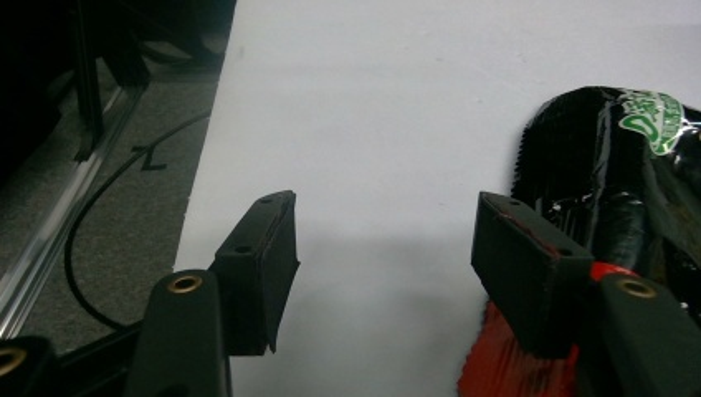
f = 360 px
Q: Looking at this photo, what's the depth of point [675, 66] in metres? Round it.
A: 0.19 metres
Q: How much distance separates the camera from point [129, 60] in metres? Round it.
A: 1.11 metres
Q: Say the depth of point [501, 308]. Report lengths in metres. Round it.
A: 0.08 metres
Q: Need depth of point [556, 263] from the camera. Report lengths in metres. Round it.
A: 0.06 metres
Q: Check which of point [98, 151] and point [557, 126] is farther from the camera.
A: point [98, 151]
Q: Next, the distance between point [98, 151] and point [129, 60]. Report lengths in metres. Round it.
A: 0.32 metres
